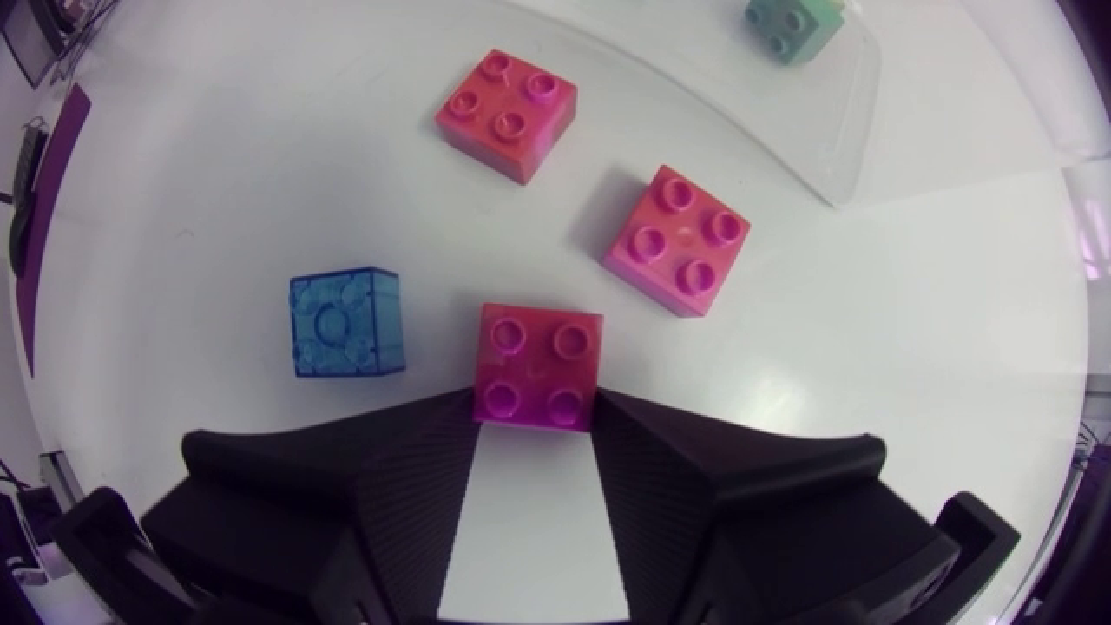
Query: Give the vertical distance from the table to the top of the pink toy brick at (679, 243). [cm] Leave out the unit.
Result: 2.3
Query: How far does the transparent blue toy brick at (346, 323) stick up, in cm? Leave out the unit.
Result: 1.9
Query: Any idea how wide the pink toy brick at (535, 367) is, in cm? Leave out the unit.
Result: 2.9
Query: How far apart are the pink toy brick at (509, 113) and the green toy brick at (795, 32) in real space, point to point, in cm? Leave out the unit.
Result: 11.5
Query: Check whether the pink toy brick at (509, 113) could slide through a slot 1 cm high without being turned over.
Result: no
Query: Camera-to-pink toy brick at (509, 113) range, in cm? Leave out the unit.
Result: 10.2
